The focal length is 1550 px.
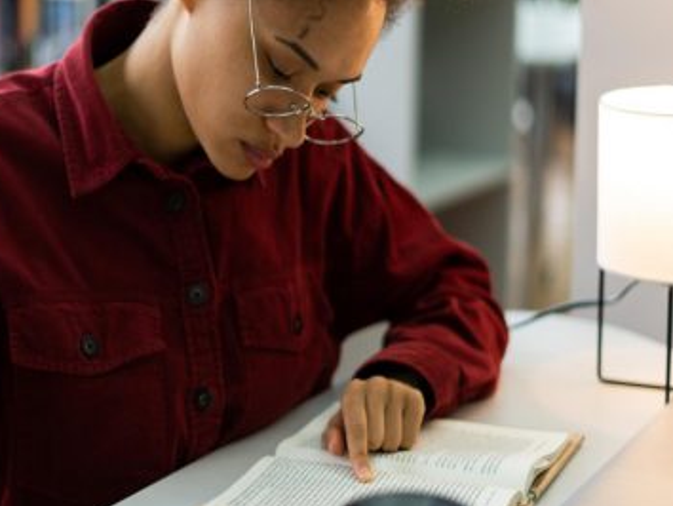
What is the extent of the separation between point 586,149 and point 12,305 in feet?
3.03

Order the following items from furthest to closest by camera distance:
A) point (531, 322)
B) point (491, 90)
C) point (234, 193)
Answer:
point (491, 90) → point (531, 322) → point (234, 193)

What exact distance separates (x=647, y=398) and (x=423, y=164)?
1.98 metres

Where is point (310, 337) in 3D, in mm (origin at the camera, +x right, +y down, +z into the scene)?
(-27, 90, 1647)

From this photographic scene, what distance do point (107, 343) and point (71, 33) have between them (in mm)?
2593

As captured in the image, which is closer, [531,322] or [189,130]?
[189,130]

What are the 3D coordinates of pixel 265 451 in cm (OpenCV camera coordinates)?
(-7, 19, 148)

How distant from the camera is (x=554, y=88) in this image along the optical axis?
471 centimetres

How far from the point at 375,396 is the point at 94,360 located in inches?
10.6

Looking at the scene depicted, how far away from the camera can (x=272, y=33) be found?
132 cm

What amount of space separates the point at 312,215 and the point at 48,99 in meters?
0.34

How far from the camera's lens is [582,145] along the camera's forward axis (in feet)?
6.73

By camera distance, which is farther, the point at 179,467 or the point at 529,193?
the point at 529,193

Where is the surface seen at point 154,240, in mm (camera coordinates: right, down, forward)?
(-175, -12, 1483)

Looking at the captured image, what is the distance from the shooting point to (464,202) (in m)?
3.72

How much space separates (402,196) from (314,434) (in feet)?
1.28

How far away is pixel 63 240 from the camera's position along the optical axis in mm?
1437

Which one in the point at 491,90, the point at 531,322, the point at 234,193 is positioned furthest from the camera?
the point at 491,90

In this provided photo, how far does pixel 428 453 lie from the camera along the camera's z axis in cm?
144

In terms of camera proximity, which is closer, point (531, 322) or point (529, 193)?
point (531, 322)

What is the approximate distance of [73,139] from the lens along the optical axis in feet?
4.75

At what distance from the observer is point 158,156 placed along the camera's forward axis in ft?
4.99

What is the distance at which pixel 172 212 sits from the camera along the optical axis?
4.90 feet
